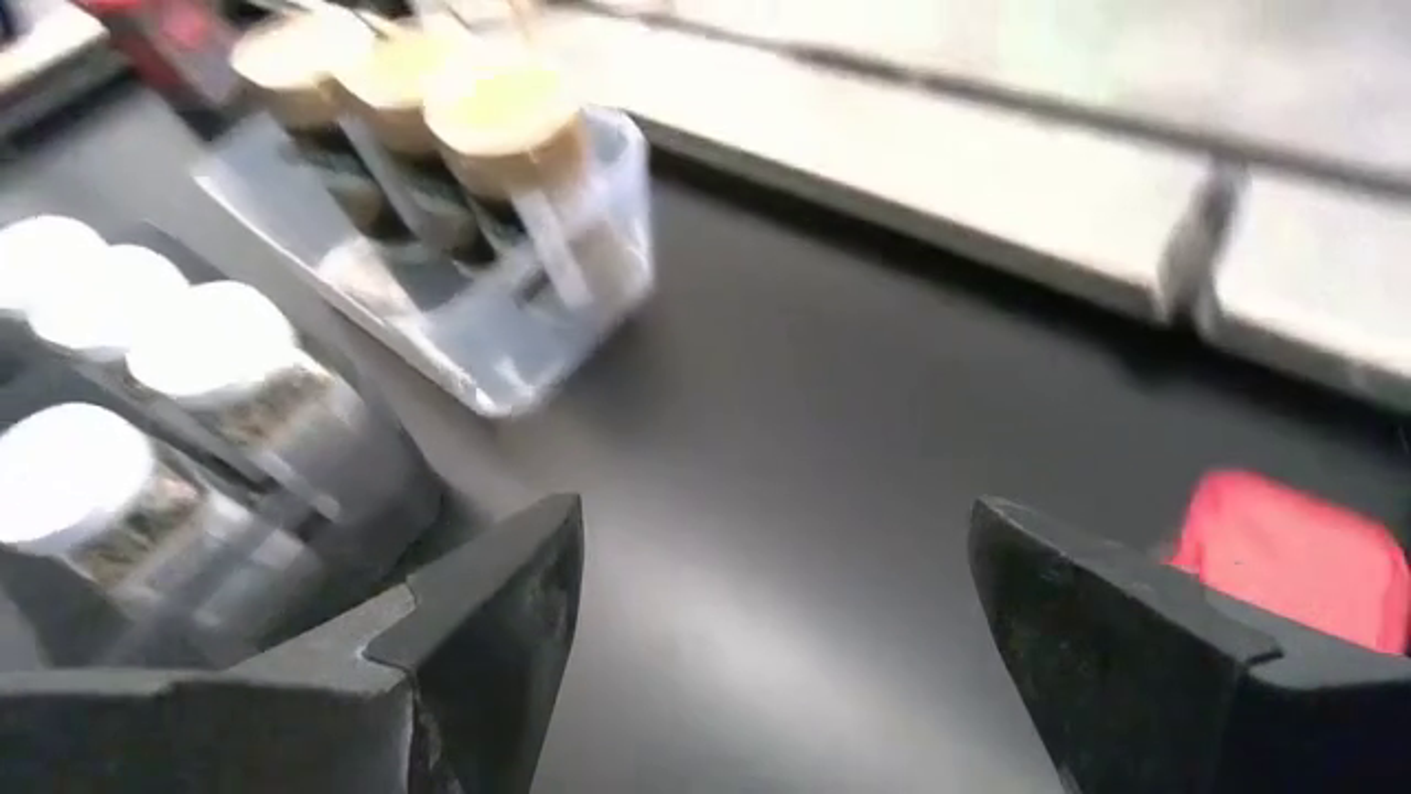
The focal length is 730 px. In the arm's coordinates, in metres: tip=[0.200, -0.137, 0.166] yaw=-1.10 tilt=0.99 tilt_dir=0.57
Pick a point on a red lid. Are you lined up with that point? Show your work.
Red lid: at (1275, 548)
Spot straight below the gripper: (819, 752)
Error right in the picture ≈ 0.126 m
Error up in the picture ≈ 0.032 m
Picture right, in the arm's axes = (cos(yaw), sin(yaw)) = (cos(-1.10), sin(-1.10)) = (0.454, -0.891)
Picture up, in the arm's axes = (-sin(yaw), cos(yaw)) = (0.891, 0.454)
Move = error right × picture right + error up × picture up = 0.126 × (0.454, -0.891) + 0.032 × (0.891, 0.454) = (0.086, -0.098) m
Goal = tip + move = (0.200, -0.137) + (0.086, -0.098) = (0.286, -0.235) m
Distance to move = √(0.086² + (-0.098)²) = 0.130 m
Lined up (within 0.02 m)? 0.130 ≥ 0.02, so no
